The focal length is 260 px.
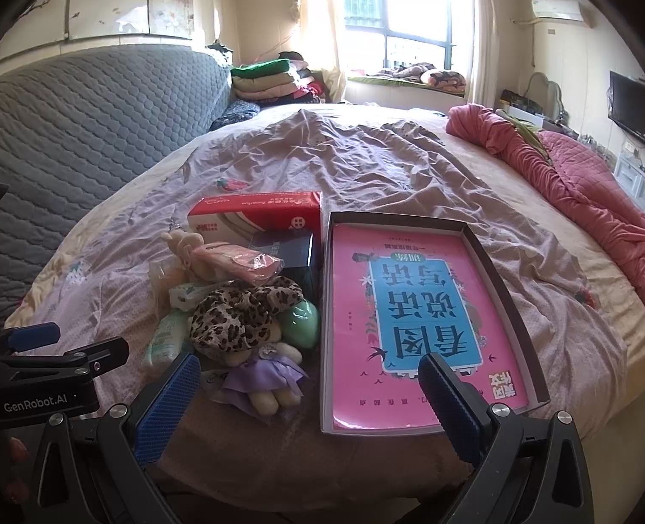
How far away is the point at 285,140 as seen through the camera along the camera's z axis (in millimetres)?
692

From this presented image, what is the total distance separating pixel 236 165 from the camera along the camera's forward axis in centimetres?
61.7

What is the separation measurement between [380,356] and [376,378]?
0.024 metres

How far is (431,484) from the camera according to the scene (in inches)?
6.43

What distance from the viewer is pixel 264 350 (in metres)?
0.200

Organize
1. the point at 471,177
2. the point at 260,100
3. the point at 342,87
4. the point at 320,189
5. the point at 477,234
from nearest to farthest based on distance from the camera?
1. the point at 477,234
2. the point at 320,189
3. the point at 471,177
4. the point at 260,100
5. the point at 342,87

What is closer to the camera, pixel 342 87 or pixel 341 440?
pixel 341 440

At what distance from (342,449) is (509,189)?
776mm

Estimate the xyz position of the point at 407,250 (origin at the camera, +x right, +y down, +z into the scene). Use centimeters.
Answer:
(12.2, -1.7, 36.3)

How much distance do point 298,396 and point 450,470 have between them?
167 millimetres

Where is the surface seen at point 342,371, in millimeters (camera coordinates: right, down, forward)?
(19, 100, 224)

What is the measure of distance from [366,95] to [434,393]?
10.179 ft

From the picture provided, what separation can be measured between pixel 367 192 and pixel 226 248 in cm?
33.7

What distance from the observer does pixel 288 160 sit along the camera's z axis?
2.077 ft

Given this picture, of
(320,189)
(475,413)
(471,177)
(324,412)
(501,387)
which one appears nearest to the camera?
(475,413)

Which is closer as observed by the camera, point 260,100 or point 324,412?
point 324,412

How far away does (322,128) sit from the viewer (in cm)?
77.0

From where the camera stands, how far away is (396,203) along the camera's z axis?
0.432 metres

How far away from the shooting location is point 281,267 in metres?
0.250

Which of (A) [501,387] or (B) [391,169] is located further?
(B) [391,169]

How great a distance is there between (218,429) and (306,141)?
2.457 feet

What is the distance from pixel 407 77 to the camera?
2.449 metres

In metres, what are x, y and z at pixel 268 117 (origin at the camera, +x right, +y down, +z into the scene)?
(-0.280, -0.791, 1.252)
